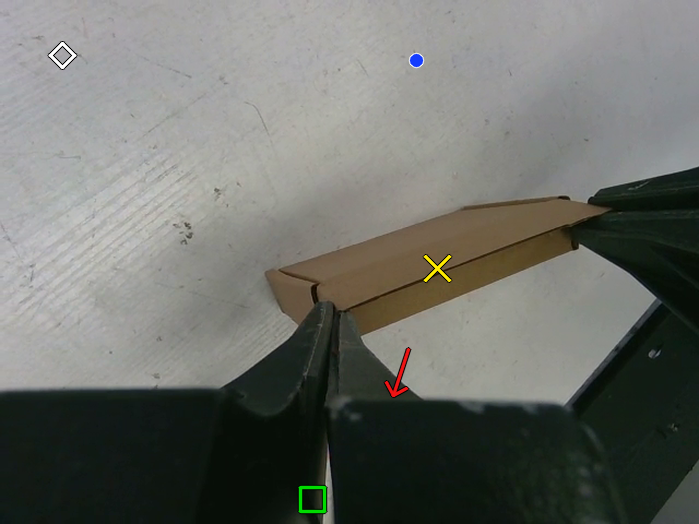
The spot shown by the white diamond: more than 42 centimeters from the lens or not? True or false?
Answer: False.
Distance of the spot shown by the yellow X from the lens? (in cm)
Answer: 16.9 centimeters.
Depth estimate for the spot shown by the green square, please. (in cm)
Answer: 7.7 centimeters.
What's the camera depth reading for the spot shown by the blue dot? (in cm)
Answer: 25.7 centimeters.
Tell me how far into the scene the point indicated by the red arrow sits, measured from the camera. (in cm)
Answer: 7.6 centimeters.
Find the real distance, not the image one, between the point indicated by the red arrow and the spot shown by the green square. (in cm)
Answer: 2.4 centimeters.
